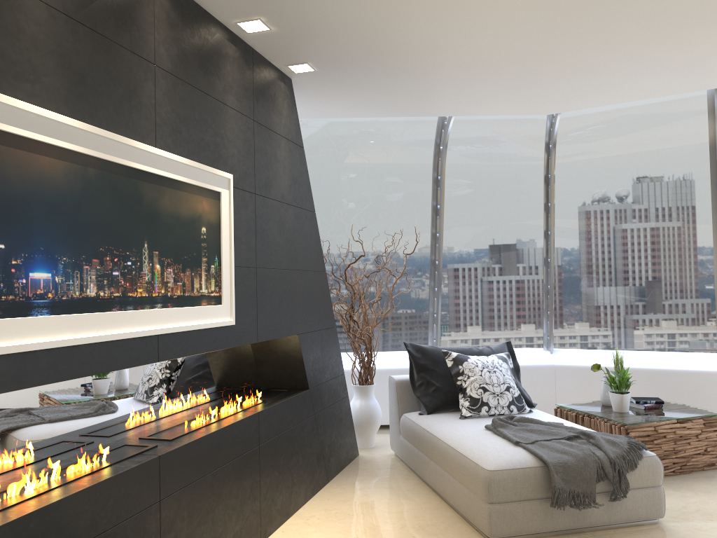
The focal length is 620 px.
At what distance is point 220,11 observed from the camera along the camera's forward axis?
3.20 m

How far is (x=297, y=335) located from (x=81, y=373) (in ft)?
6.73

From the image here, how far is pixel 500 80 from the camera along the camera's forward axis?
14.3ft

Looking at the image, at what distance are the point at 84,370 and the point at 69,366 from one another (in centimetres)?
8

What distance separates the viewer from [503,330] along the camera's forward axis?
6.93 metres

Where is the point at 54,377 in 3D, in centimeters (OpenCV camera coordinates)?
(-104, 37, 212)

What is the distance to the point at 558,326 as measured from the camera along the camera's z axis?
688 cm

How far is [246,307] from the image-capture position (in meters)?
3.50

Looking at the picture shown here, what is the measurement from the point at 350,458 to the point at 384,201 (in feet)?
8.68

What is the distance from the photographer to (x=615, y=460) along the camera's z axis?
3.63m

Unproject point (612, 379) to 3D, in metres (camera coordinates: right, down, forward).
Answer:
(2.07, 0.90, 5.05)

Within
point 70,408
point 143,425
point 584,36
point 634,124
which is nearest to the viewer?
point 70,408

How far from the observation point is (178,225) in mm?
2859

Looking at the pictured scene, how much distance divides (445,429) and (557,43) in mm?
2660

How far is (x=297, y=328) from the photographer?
419cm

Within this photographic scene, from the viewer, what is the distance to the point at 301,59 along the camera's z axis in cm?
388

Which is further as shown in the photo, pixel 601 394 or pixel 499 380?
pixel 601 394

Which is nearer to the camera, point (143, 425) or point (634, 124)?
point (143, 425)

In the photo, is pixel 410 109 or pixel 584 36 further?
pixel 410 109

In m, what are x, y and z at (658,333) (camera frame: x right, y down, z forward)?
(3.09, 0.67, 6.40)

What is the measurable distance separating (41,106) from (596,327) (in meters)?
5.97

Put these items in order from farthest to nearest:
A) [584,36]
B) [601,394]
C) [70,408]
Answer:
[601,394]
[584,36]
[70,408]

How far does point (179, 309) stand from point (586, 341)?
5.18 m
